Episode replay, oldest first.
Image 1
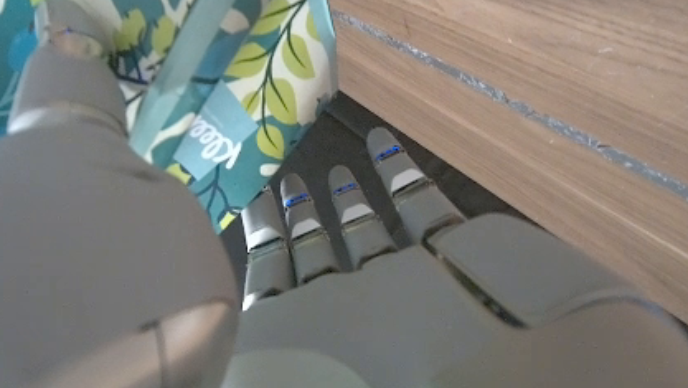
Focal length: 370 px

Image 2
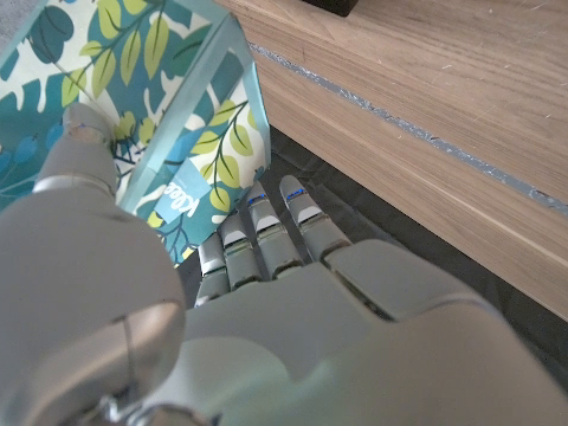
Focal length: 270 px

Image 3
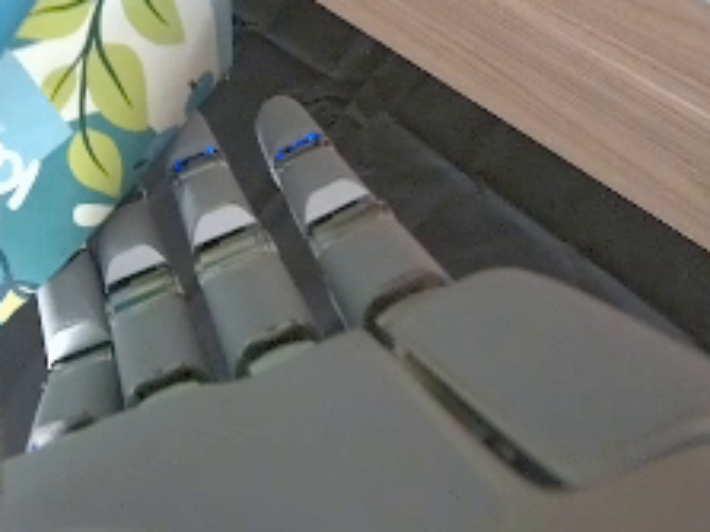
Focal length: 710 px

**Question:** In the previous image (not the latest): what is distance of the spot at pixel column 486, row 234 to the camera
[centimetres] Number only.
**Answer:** 45.3

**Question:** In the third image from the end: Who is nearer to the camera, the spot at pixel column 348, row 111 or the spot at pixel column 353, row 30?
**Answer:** spot at pixel column 353, row 30

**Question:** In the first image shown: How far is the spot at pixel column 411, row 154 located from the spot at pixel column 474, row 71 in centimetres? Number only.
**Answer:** 31.5

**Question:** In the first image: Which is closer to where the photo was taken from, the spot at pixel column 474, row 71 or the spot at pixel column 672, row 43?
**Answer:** spot at pixel column 672, row 43

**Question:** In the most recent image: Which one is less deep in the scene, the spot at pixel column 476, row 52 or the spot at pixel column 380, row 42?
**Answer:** spot at pixel column 476, row 52

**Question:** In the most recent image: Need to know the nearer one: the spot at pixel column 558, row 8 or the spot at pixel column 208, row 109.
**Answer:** spot at pixel column 558, row 8

